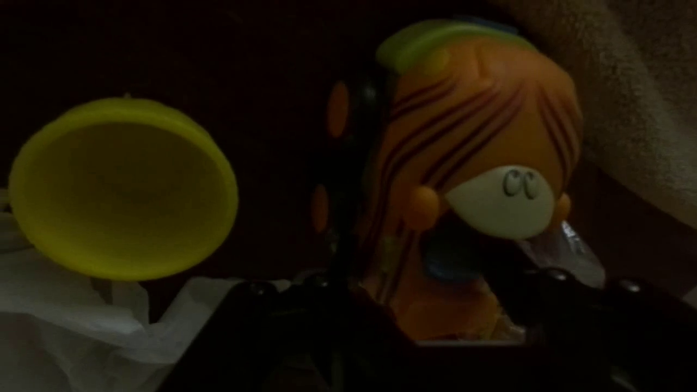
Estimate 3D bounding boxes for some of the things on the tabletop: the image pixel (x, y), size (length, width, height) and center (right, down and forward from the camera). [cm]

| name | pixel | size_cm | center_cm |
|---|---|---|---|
| yellow bowl | [125, 189] | [5.8, 5.7, 3.6] | [-6.9, -0.6, 13.2] |

